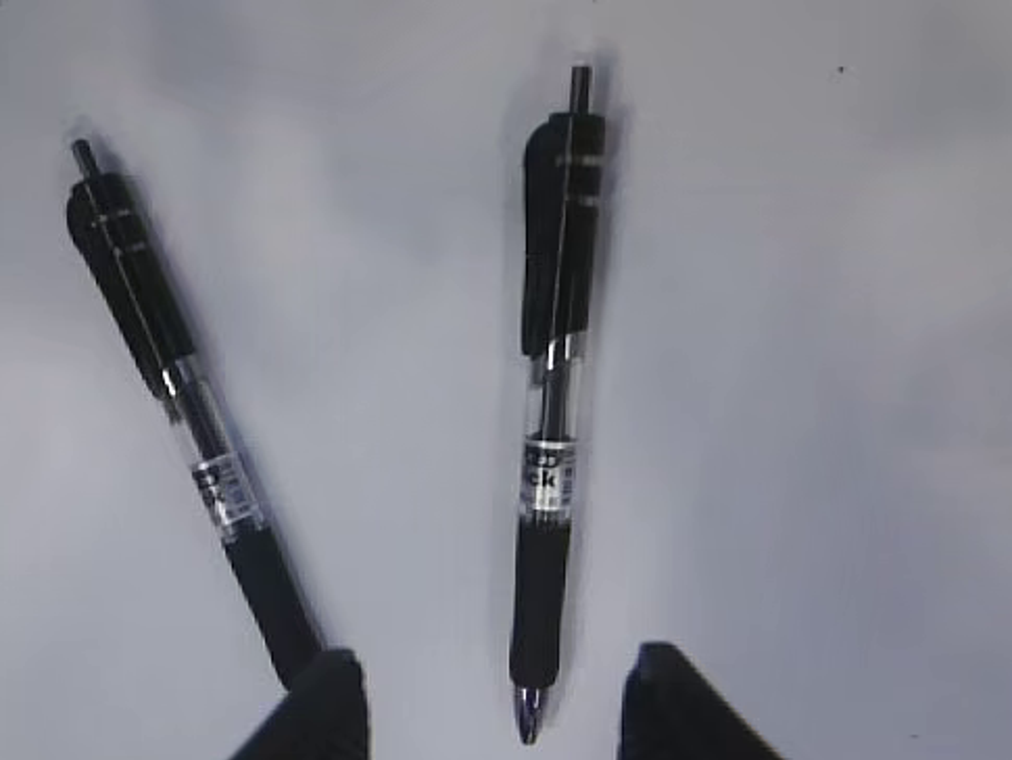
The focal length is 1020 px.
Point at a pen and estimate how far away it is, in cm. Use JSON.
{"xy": [564, 151], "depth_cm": 20.4}
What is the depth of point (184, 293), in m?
0.236
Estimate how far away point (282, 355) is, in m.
0.235
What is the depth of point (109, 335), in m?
0.243
